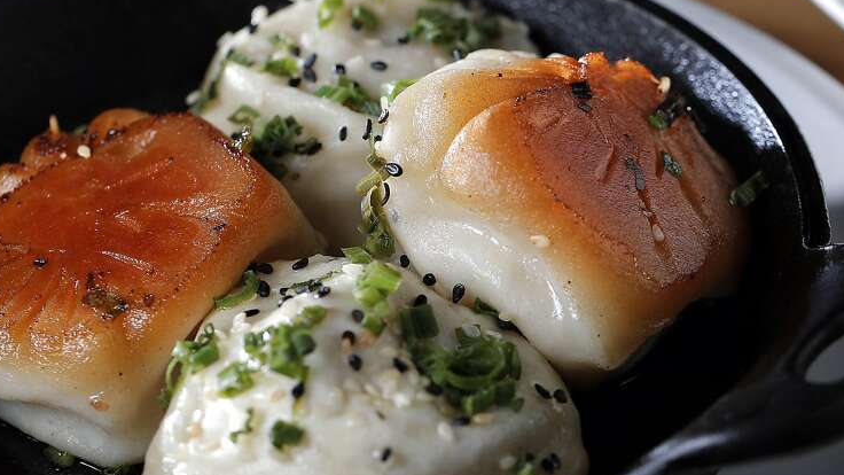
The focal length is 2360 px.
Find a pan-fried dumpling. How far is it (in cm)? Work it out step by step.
Pixel: (354, 423)
Opposite edges: (155, 440), (573, 406)
Span in the image = √((573 − 155)² + (440 − 406)²) = 419 px
True span ≈ 5.6 cm
Depth = focal length × true span / span in the image = 2360 × 5.6 / 419 = 31.5 cm
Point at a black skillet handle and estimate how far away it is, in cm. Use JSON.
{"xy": [783, 373], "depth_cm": 30.5}
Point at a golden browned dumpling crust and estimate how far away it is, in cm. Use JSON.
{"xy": [90, 277], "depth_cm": 33.1}
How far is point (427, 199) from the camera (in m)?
0.337
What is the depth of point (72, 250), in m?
0.335
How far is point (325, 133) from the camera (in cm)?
36.6
